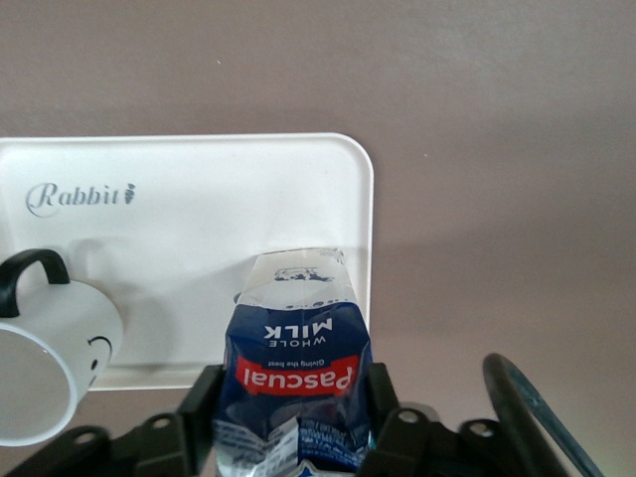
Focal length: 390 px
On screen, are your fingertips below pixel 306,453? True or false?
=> false
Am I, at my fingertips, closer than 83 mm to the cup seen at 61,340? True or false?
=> false
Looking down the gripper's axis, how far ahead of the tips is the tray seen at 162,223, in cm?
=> 15.7
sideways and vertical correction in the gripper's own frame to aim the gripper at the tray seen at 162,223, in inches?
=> left: 4.6 / up: 2.2
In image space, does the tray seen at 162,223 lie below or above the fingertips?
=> above
